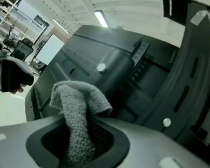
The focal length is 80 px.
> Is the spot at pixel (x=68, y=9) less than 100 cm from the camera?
No
